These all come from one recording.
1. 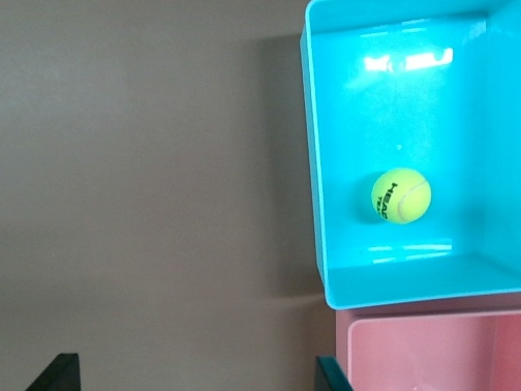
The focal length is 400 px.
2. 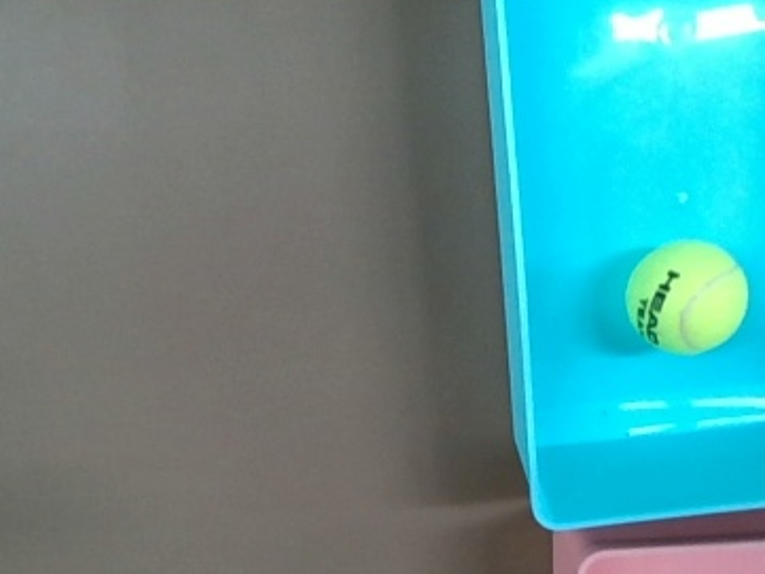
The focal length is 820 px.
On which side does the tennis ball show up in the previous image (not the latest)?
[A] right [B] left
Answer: [A] right
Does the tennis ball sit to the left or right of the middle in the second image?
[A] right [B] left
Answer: [A] right
